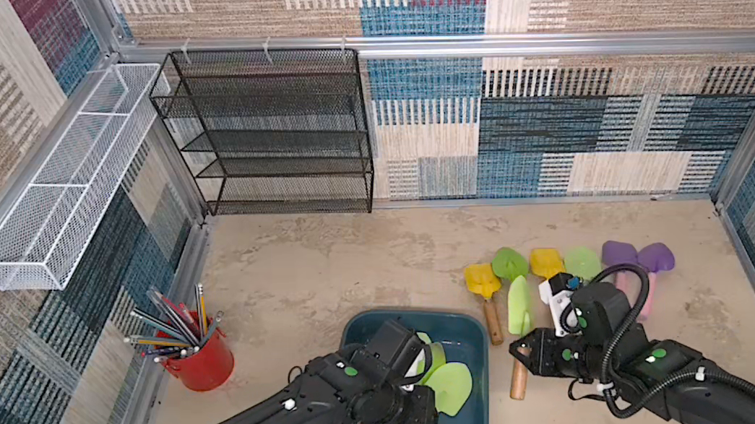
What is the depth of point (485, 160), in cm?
119.7
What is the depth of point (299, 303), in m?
1.071
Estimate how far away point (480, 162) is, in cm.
120.0
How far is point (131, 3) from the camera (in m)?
0.901
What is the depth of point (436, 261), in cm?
113.4
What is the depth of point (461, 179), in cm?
123.0
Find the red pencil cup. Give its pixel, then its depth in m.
(211, 366), 0.973 m
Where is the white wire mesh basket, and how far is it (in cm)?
(42, 240), 71.8 cm
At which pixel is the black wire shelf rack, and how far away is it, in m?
(253, 129), 1.110 m
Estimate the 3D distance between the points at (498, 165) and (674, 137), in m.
0.371
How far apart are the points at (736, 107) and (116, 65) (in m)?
1.154
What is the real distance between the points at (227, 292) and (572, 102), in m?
0.781
